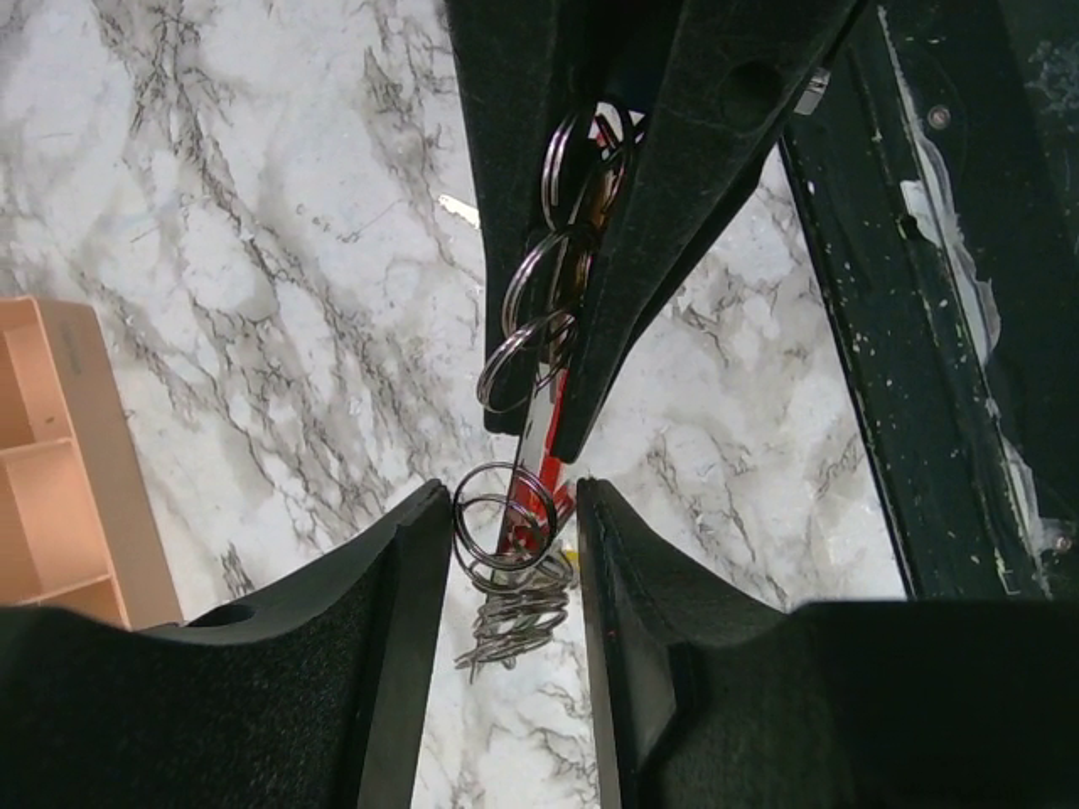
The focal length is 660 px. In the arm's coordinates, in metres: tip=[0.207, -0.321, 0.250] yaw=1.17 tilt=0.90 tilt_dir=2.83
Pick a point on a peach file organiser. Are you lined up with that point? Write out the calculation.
Peach file organiser: pixel (80, 546)
Spot straight below the gripper: (513, 495)
Error right in the image ≈ -0.290 m
Error up in the image ≈ -0.056 m
Image right, in the arm's axes = (cos(yaw), sin(yaw)) = (cos(1.17), sin(1.17)) = (0.390, 0.921)
Image up, in the arm's axes = (-sin(yaw), cos(yaw)) = (-0.921, 0.390)
Move = error right × image right + error up × image up = -0.290 × (0.390, 0.921) + (-0.056) × (-0.921, 0.390) = (-0.062, -0.289) m
Target = tip + move = (0.207, -0.321) + (-0.062, -0.289) = (0.145, -0.610) m
Distance to move = √((-0.062)² + (-0.289)²) = 0.296 m
Lined up (within 0.02 m)? 0.296 ≥ 0.02, so no
